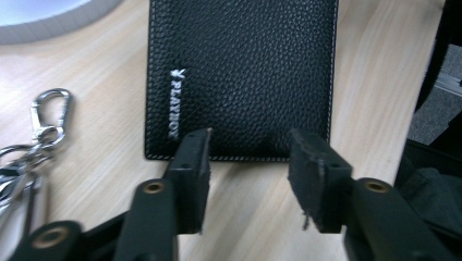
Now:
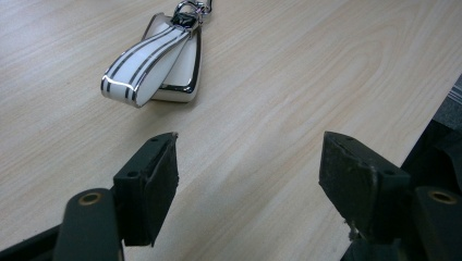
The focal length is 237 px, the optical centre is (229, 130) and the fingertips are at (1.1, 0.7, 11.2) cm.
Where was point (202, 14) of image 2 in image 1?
[48, 146]
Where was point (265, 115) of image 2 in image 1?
out of view
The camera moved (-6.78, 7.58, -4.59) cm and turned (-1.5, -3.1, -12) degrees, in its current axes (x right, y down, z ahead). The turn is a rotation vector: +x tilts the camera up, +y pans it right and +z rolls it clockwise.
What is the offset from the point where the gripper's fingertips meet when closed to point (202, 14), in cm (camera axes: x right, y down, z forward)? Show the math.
Same point in image 1: (48, 146)
Lens distortion: small
Corrected for the turn = (48, 146) rotated by (1.5, 3.1, 12) degrees = (69, 104)
Shift in x = 69 - 202 = -133 px
Pixels from centre = 69 - 229 = -160 px
Depth = (focal length × move right - pixels from centre × move ahead) / shift = (237 × (-6.78) - (-160) × (-4.59)) / (-133) = (-1606.86 - 734.4) / (-133) = -2341.26 / (-133) = 17.6 cm
Right of the camera = (x - centre x) × depth / focal length = (202 - 229) × 17.6 / 237 = -2.0 cm
Down from the camera = (y - centre y) × depth / focal length = (14 - 130) × 17.6 / 237 = -8.6 cm
Offset = (right, down, depth) - fingertips = (-2.0, -8.6, 17.6) - (1.1, 0.7, 11.2) = (-3.1, -9.3, 6.4) cm
Between the fingers? no
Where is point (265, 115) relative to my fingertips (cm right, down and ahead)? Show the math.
Same point in image 1: out of view, so can't triangulate
Depth ≈ 15.1 cm
Right of the camera = (x - centre x) × depth / focal length = (265 - 229) × 15.1 / 237 = 2.3 cm
Down from the camera = (y - centre y) × depth / focal length = (115 - 130) × 15.1 / 237 = -1.0 cm
Offset = (right, down, depth) - fingertips = (2.3, -1.0, 15.1) - (1.1, 0.7, 11.2) = (1.2, -1.7, 3.9) cm
Between the fingers? no
